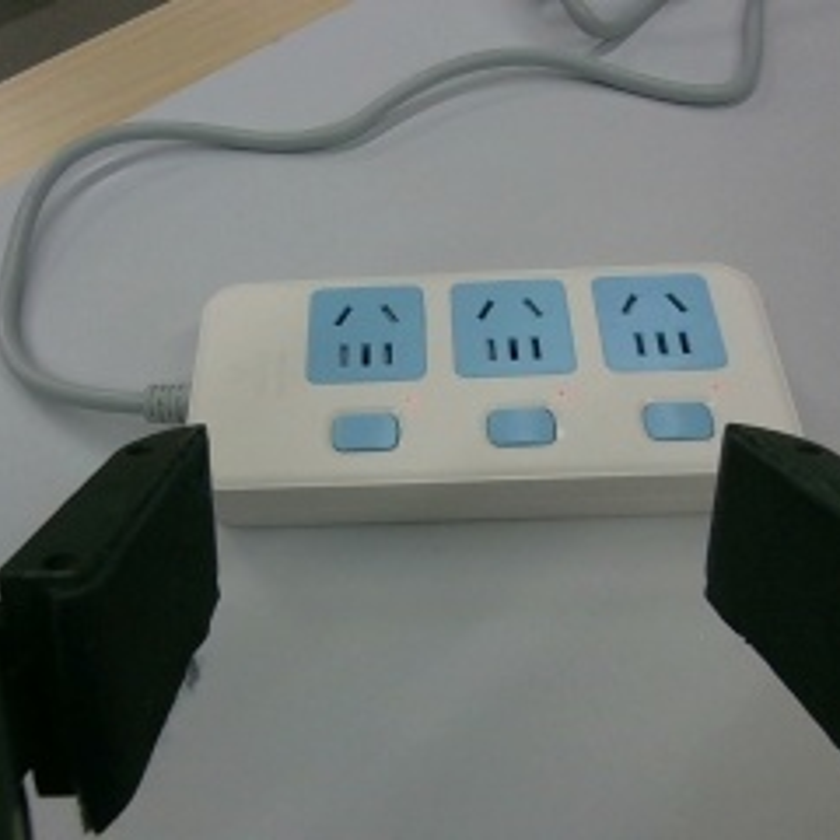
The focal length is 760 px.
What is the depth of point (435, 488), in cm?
19.9
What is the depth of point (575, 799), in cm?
18.3
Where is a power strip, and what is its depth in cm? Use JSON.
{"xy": [519, 393], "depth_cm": 20.8}
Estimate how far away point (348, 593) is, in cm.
21.2
